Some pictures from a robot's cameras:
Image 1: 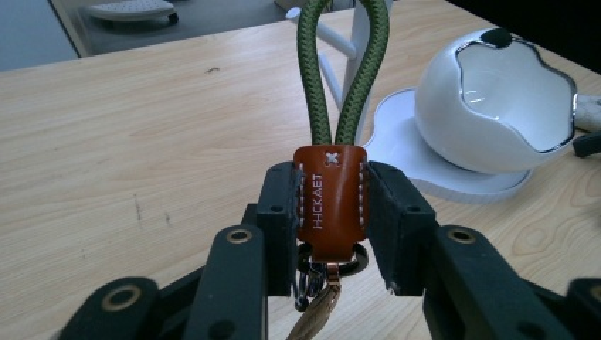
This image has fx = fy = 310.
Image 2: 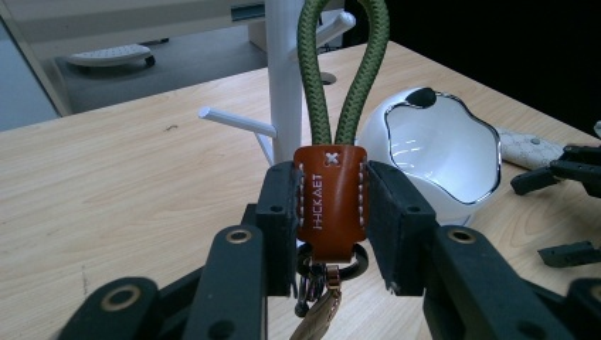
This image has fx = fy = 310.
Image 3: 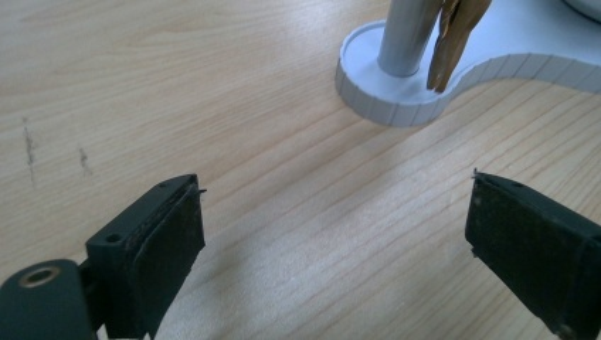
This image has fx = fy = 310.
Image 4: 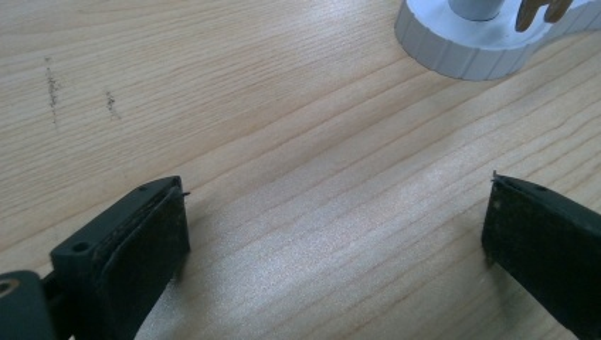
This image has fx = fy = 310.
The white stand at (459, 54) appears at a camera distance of 12 centimeters.
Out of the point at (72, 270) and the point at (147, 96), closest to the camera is the point at (72, 270).
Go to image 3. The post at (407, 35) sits 13 centimeters from the camera.
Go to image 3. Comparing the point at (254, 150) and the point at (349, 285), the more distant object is the point at (254, 150).
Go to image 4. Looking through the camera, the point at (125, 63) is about 13 centimeters away.
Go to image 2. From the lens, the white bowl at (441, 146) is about 34 centimeters away.
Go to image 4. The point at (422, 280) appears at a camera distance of 9 centimeters.
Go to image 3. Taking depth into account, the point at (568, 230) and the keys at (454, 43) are 7 centimeters apart.
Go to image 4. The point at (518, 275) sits 7 centimeters from the camera.
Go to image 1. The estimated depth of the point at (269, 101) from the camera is 37 centimeters.
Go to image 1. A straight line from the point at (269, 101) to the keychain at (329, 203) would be 29 centimeters long.
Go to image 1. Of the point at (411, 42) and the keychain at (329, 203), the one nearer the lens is the keychain at (329, 203).
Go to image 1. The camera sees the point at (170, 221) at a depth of 25 centimeters.
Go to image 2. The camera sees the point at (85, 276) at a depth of 26 centimeters.
